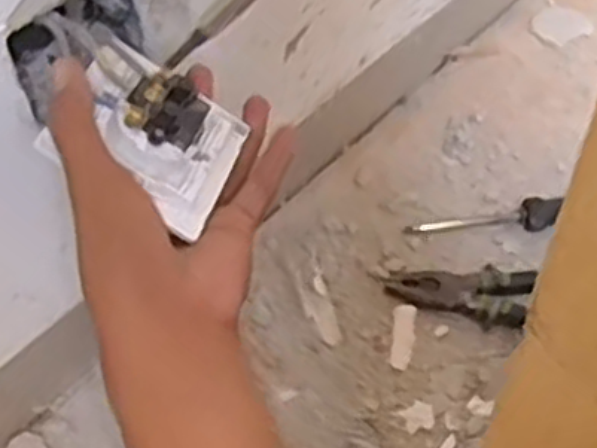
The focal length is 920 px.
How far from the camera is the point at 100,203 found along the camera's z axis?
385mm

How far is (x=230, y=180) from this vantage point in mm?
454

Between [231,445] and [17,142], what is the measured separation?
192 millimetres

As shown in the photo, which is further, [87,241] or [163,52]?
[163,52]

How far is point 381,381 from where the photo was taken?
63.8cm

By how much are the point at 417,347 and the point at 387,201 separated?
12.5 cm

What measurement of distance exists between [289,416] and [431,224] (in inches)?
7.48

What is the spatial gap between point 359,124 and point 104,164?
15.51 inches

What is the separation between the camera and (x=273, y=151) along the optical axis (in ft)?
1.530

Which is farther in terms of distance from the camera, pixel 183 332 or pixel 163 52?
pixel 163 52

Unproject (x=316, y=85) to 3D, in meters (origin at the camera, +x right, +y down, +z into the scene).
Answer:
(0.013, -0.097, 0.643)

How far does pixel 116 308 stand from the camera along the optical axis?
1.230 ft

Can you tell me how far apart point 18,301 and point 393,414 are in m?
0.257

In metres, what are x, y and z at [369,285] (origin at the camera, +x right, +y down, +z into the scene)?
(0.053, 0.045, 0.678)

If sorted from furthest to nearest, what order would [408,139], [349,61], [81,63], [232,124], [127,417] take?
[408,139], [349,61], [232,124], [81,63], [127,417]

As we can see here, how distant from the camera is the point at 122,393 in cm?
36.6

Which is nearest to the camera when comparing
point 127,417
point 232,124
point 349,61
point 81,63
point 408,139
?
point 127,417

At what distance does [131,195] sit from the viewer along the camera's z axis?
1.297ft

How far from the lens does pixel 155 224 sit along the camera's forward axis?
397 mm

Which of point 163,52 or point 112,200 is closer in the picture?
point 112,200

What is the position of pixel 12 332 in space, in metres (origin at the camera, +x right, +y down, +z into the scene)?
(-0.163, 0.062, 0.541)

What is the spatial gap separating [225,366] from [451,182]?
0.404m

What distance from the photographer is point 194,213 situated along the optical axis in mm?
426
